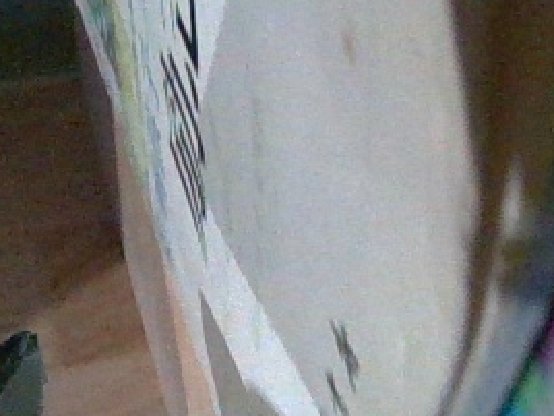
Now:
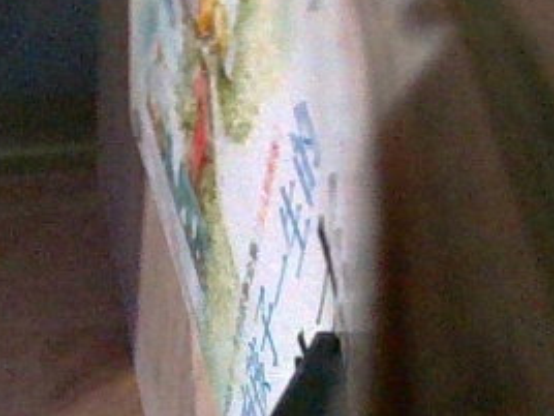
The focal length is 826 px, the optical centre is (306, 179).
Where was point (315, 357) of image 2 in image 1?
on the gripper
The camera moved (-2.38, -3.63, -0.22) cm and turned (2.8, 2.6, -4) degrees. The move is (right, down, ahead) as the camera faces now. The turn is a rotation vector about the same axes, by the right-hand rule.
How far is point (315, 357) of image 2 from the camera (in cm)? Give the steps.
In image 1: it moves with the camera, so can't triangulate
Depth ≈ 8.9 cm
